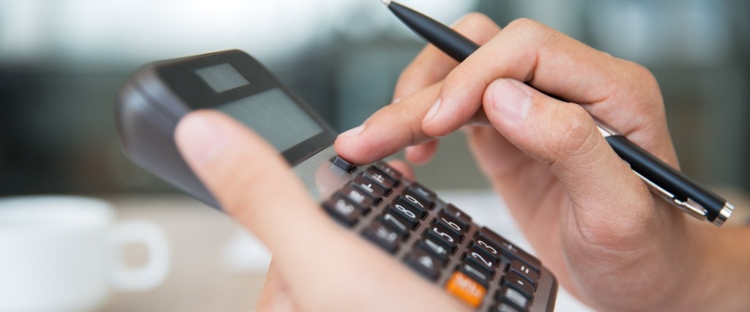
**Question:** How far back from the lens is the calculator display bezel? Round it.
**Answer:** 32 centimeters

